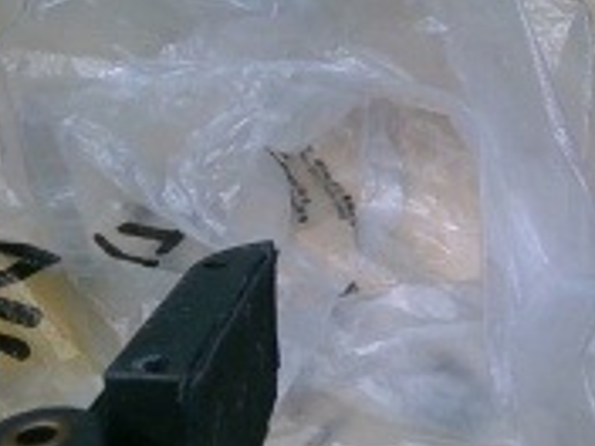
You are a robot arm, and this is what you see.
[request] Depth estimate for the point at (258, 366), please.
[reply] 9.1 cm
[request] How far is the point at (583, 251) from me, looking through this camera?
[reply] 18.6 cm
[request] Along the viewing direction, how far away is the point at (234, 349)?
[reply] 8.2 cm
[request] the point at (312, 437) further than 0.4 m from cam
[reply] no
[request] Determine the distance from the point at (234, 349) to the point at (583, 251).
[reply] 13.2 cm
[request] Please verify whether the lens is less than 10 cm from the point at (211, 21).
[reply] no
